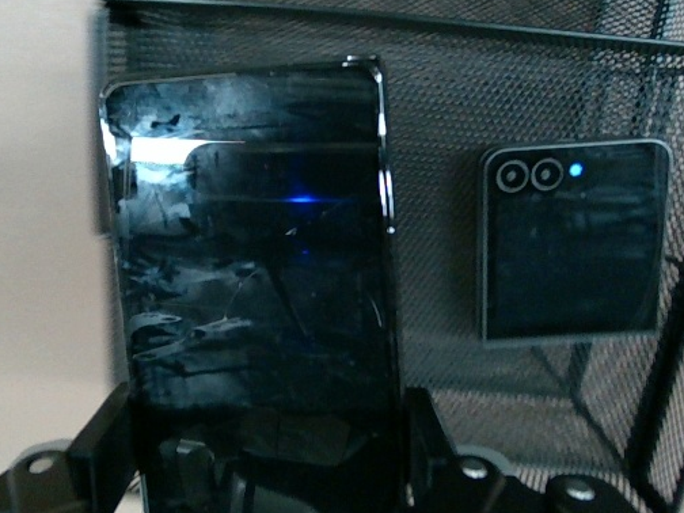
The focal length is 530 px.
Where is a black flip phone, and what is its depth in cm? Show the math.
Location: (570, 212)
Opposite edges: (574, 144), (574, 339)
Apparent span = 339 - 144 = 195 px
Actual span ≈ 8.1 cm
Depth = focal length × actual span / apparent span = 530 × 8.1 / 195 = 22.0 cm
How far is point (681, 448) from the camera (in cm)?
22.5
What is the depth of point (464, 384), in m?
0.328
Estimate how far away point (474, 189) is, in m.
0.220
